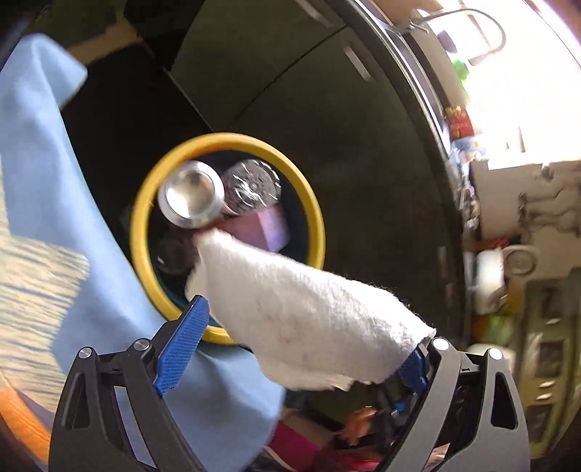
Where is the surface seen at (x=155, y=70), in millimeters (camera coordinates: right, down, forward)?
(-607, -774, 669)

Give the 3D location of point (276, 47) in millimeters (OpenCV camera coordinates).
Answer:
(-31, -498, 420)

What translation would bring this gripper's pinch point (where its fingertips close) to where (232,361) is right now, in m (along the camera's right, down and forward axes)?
(-0.057, 0.090, 0.069)

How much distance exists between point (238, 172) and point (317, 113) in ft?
1.325

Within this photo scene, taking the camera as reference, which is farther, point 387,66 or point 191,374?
point 387,66

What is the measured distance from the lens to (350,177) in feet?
2.040

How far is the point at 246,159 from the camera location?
0.272m

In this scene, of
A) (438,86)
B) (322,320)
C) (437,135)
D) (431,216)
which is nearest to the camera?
(322,320)

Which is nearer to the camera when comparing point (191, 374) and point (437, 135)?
point (191, 374)

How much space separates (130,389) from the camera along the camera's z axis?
0.043 meters

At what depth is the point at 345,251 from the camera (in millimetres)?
893

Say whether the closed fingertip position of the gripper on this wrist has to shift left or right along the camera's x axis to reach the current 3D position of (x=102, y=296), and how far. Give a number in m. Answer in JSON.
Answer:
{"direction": "left", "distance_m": 0.140}

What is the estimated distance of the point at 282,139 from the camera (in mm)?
662

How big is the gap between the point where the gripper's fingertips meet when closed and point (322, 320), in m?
0.034

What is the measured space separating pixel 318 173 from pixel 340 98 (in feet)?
0.878

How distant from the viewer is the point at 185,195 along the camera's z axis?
20.9cm

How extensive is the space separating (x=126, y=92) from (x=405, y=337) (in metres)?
1.123

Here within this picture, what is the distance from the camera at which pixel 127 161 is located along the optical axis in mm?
638

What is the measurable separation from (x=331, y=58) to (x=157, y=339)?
0.572 meters

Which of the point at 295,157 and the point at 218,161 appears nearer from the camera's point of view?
the point at 218,161

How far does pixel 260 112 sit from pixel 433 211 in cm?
59.7

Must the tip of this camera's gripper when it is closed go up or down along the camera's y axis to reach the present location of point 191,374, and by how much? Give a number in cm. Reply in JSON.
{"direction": "down", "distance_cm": 8.5}

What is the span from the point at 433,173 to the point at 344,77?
12.29 inches

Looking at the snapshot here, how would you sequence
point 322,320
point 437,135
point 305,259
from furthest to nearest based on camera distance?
1. point 437,135
2. point 305,259
3. point 322,320

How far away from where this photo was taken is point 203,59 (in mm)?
549

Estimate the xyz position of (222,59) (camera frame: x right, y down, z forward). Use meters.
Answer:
(-0.210, -0.575, 0.521)

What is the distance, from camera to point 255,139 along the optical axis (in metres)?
0.270
